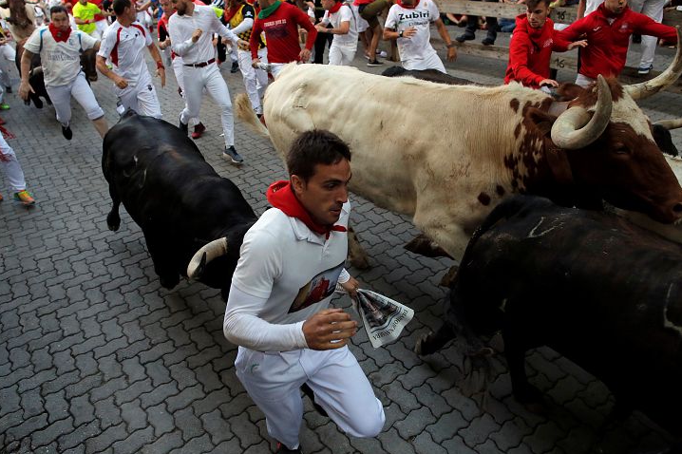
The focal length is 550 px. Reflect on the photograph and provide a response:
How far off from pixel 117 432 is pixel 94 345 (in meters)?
1.15

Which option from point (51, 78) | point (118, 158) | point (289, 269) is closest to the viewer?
point (289, 269)

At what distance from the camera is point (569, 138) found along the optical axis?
3.38 meters

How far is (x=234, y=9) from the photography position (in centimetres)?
1071

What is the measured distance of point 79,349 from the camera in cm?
474

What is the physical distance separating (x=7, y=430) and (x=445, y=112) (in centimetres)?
408

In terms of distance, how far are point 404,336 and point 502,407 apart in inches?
40.3

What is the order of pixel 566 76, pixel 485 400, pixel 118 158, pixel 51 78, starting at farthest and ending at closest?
1. pixel 566 76
2. pixel 51 78
3. pixel 118 158
4. pixel 485 400

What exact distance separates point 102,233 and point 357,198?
10.5ft

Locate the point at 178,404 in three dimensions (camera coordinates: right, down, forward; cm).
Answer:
(-123, 133, 410)

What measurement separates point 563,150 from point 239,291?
2376mm

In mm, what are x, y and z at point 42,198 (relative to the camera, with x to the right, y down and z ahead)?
(-4261, -399, 7704)

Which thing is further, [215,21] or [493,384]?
[215,21]

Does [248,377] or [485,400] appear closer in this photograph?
[248,377]

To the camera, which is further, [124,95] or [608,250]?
[124,95]

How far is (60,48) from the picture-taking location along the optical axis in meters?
7.65

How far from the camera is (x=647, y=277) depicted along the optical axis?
2.89 meters

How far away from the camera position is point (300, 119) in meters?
5.43

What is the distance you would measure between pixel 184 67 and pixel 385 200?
4629 millimetres

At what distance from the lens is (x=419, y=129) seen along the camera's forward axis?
4.42m

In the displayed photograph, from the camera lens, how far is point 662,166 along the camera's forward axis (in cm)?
343

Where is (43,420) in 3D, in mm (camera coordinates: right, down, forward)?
(-2216, 1438, 4027)

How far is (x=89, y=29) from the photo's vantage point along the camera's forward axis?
13773mm
